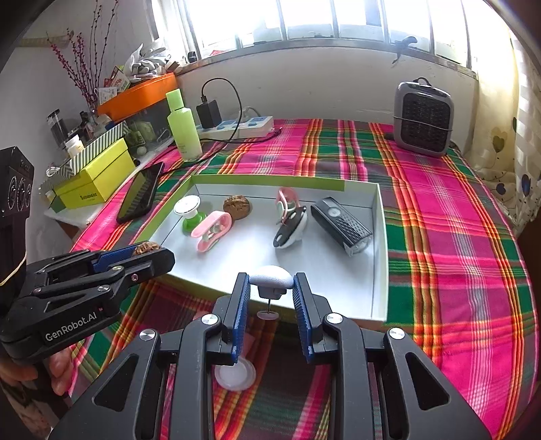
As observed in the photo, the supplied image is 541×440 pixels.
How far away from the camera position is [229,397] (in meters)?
0.114

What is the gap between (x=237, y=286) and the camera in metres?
0.104

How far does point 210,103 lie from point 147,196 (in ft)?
0.901

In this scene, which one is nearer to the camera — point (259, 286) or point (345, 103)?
point (259, 286)

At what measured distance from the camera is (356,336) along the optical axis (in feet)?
0.214

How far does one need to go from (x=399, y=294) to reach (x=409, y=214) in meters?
0.104

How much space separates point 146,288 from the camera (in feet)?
0.631

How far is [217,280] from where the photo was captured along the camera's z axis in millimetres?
189

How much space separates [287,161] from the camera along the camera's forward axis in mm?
311

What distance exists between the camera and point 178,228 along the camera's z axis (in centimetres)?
24.7

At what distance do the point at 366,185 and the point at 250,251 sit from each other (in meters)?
0.140

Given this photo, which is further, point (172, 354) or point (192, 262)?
point (192, 262)

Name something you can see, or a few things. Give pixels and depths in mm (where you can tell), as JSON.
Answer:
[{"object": "plaid cloth", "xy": [456, 271]}, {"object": "white lid", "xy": [235, 372], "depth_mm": 115}, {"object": "white mushroom-shaped knob", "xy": [270, 278], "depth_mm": 110}]

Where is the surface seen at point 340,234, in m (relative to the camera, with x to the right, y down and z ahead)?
(0.063, 0.007, 0.177)

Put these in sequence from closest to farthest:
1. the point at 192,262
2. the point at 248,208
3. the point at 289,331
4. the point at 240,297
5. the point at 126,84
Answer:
the point at 240,297, the point at 289,331, the point at 192,262, the point at 248,208, the point at 126,84

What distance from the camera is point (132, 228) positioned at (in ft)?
0.898

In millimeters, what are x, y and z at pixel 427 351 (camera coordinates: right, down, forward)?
(124, 97, 105)

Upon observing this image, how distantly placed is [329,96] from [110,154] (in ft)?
1.913
